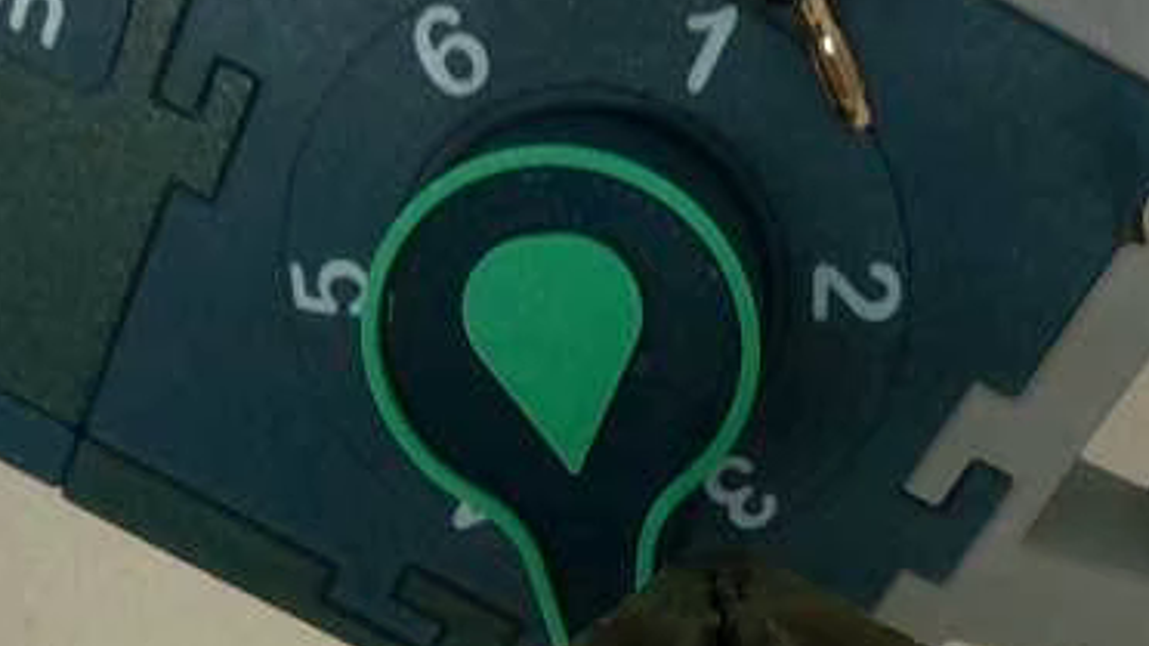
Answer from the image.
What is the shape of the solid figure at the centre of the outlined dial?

It is shaped like a teardrop with its point facing downwards.

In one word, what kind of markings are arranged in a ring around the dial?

Numbers

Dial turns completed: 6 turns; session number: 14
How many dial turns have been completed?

A total of 6 dial turns have been completed.

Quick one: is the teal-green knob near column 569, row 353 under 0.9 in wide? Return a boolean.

false

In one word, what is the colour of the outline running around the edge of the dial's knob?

Green

